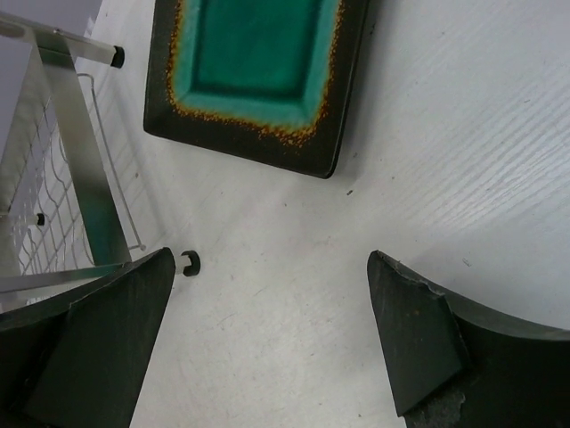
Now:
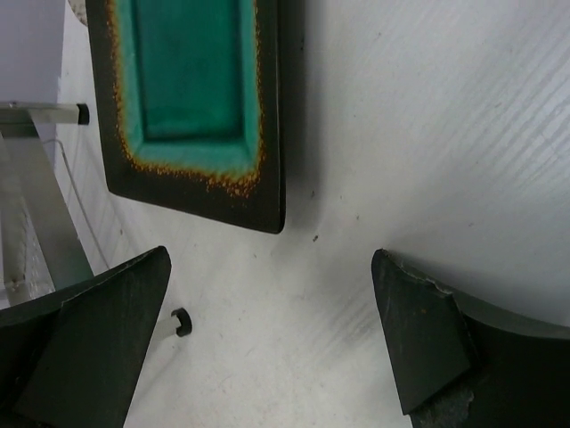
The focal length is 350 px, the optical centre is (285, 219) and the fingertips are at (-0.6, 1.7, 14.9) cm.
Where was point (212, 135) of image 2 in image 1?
[267, 93]
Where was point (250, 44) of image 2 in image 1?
[330, 19]
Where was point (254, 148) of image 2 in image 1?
[313, 107]
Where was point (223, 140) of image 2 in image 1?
[279, 98]
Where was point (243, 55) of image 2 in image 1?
[318, 28]
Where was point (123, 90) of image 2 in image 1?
[180, 39]
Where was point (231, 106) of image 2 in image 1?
[295, 70]
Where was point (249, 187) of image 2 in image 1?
[303, 139]
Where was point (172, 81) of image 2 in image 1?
[236, 40]
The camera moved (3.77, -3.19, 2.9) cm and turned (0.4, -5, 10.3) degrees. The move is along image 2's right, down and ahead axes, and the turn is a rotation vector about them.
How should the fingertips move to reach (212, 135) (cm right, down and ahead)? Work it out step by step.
Match in image 1: (267, 93)
Lens distortion: small
Corrected for the turn = (267, 93) rotated by (-0.4, 5, -10.3) degrees = (276, 99)
Disparity in x = 276 - 212 = 64 px
Pixels from centre = 276 - 285 = -9 px
Depth = (focal length * move right - pixels from centre * move ahead) / disparity = (350 * 3.77 - (-9) * 2.9) / 64 = (1319.5 - (-26.1)) / 64 = 1345.6 / 64 = 21.0 cm
Right of the camera = (x - centre x) * depth / focal length = (212 - 285) * 21.0 / 350 = -4.4 cm
Down from the camera = (y - centre y) * depth / focal length = (135 - 219) * 21.0 / 350 = -5.0 cm
Offset = (right, down, depth) - fingertips = (-4.4, -5.0, 21.0) - (-0.6, 1.7, 14.9) = (-3.8, -6.7, 6.1) cm
If I closed now, would that point be between the fingertips? no
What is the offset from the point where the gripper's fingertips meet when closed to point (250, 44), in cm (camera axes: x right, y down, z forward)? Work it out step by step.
Match in image 1: (330, 19)
Lens distortion: small
Corrected for the turn = (330, 19) rotated by (-0.4, 5, -10.3) degrees = (324, 13)
Disparity in x = 324 - 250 = 74 px
Pixels from centre = 324 - 285 = 39 px
Depth = (focal length * move right - pixels from centre * move ahead) / disparity = (350 * 3.77 - 39 * 2.9) / 74 = (1319.5 - 113.1) / 74 = 1206.4 / 74 = 16.3 cm
Right of the camera = (x - centre x) * depth / focal length = (250 - 285) * 16.3 / 350 = -1.6 cm
Down from the camera = (y - centre y) * depth / focal length = (44 - 219) * 16.3 / 350 = -8.2 cm
Offset = (right, down, depth) - fingertips = (-1.6, -8.2, 16.3) - (-0.6, 1.7, 14.9) = (-1.0, -9.9, 1.4) cm
If I closed now, would that point be between the fingertips? no
